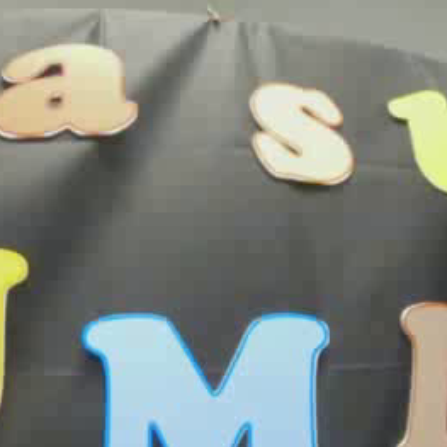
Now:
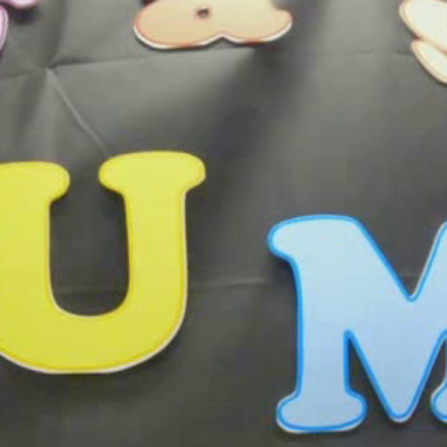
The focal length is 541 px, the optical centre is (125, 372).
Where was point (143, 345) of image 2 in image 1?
out of view
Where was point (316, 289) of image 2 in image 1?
[124, 385]
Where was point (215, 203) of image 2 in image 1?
[39, 296]
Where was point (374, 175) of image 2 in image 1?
[191, 274]
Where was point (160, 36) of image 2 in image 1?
[10, 125]
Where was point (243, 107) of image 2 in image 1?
[78, 202]
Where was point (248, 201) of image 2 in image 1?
[70, 296]
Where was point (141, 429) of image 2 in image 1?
out of view
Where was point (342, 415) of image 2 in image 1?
out of view
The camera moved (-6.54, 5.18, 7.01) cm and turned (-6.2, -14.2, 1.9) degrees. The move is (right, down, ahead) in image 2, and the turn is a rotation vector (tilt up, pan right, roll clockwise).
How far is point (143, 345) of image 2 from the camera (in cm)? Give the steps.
Same point in image 1: out of view, so can't triangulate
Depth by eye ≈ 71.4 cm
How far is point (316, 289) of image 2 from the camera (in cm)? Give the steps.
Same point in image 1: (124, 385)
Lens distortion: too large to triangulate
Depth by eye ≈ 67.2 cm
